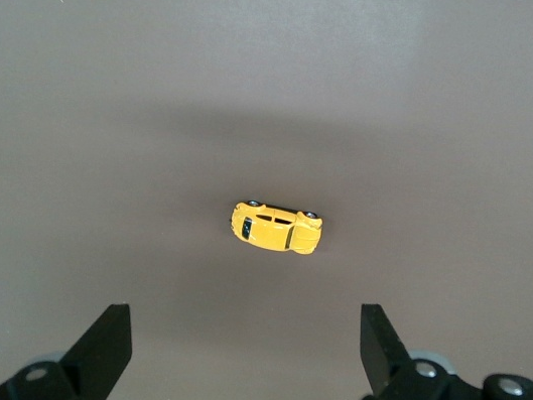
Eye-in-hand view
the yellow beetle car actual length (mm): 104
breadth of the yellow beetle car (mm): 48
viewer distance to the yellow beetle car (mm): 433
